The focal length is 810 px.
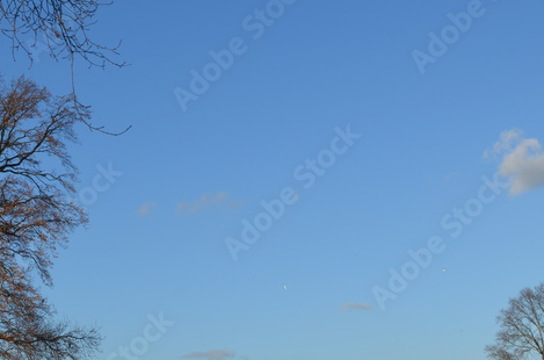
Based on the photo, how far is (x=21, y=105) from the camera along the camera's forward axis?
2365 cm

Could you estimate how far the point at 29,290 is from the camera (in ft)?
70.8

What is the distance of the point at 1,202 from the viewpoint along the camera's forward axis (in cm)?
2298

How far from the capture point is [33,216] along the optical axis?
22794 millimetres

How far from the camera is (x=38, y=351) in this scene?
873 inches

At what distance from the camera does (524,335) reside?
178 ft
